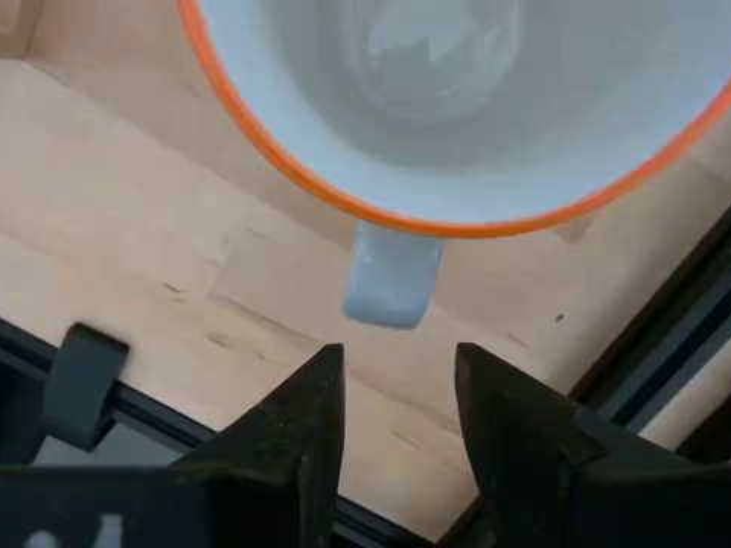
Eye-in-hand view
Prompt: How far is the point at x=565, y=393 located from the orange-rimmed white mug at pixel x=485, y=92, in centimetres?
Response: 12.6 centimetres

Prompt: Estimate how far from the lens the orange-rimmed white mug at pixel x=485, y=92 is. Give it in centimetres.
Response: 16.6 centimetres

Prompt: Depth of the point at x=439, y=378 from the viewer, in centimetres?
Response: 20.5 centimetres

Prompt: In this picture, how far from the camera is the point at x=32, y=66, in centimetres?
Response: 17.2 centimetres

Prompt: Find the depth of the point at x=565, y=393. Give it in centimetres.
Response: 20.5 centimetres

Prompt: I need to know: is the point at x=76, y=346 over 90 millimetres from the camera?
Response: yes

